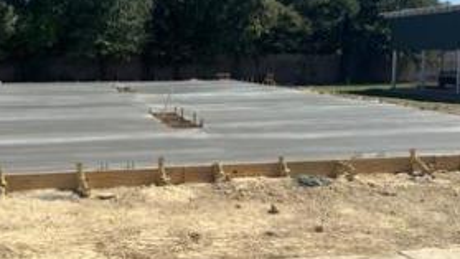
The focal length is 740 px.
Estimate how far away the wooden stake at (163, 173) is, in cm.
959.4
